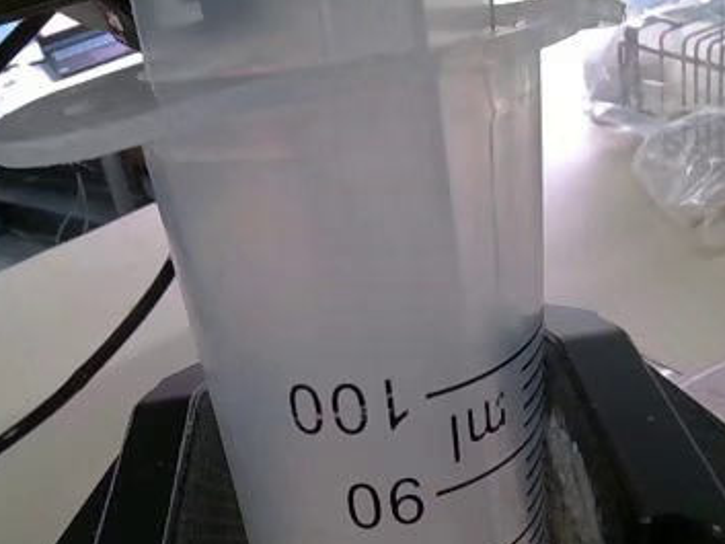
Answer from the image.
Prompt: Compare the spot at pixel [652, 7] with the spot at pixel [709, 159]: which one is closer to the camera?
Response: The spot at pixel [709, 159].

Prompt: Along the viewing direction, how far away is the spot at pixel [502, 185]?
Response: About 2.8 inches.

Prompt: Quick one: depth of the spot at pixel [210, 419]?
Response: About 3.3 inches.

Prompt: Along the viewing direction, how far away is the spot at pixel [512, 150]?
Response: About 2.8 inches.

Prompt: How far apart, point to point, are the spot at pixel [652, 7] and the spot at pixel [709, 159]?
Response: About 4.7 inches.

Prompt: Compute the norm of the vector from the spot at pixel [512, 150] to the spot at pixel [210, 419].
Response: About 1.6 inches.

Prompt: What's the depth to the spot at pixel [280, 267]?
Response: About 2.7 inches.

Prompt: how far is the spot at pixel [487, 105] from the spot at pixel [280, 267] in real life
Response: About 0.8 inches.

